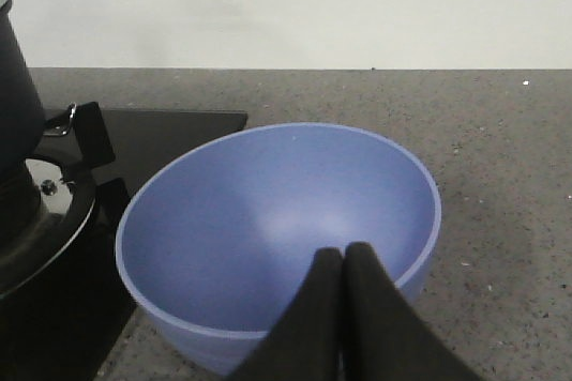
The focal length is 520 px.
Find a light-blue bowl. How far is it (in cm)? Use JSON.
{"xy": [220, 235], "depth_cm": 28.6}
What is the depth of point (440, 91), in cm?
49.2
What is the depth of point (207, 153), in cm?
29.4
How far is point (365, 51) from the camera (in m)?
0.55
